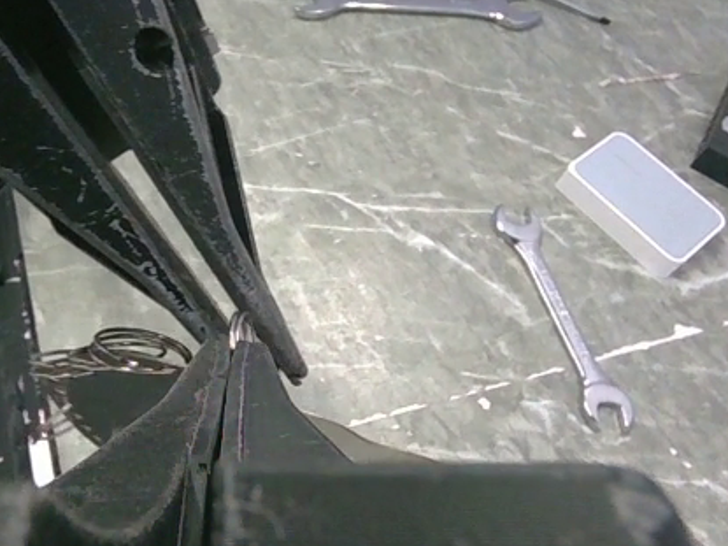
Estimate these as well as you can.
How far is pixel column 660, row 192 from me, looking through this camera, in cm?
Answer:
58.6 cm
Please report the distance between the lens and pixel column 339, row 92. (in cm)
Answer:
59.5 cm
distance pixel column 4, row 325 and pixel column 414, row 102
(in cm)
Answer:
35.0 cm
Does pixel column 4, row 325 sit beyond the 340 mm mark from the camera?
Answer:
yes
